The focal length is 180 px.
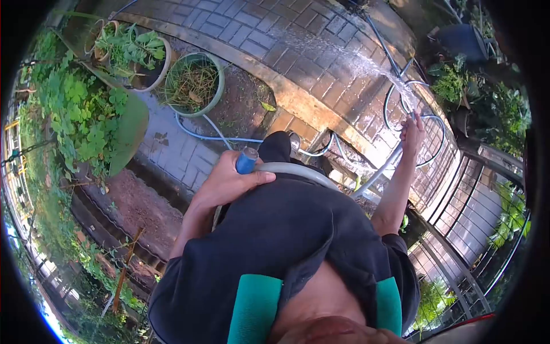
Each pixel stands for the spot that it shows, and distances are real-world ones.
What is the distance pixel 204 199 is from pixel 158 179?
1.422 metres

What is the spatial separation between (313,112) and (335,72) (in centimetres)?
34.5

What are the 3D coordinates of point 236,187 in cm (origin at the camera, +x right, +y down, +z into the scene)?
(-4.7, 2.7, 25.4)

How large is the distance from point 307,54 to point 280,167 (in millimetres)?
1078

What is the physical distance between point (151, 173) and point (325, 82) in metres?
1.647

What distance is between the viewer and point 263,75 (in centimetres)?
106.4

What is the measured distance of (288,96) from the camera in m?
1.125

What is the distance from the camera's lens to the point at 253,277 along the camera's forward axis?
129mm

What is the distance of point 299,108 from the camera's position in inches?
45.59

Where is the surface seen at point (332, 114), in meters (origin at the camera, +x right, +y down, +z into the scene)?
(0.452, -0.381, 1.149)

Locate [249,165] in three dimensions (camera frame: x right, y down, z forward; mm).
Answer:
(-29, -5, 254)

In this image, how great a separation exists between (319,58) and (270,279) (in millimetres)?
1263

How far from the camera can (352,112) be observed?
113.0 centimetres

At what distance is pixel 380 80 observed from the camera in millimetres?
1013

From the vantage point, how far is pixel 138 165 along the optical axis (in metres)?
1.374

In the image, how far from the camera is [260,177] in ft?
0.899

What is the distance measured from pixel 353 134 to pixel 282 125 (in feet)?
1.743

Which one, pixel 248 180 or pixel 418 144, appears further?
pixel 418 144

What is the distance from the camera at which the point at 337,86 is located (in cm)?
108.1
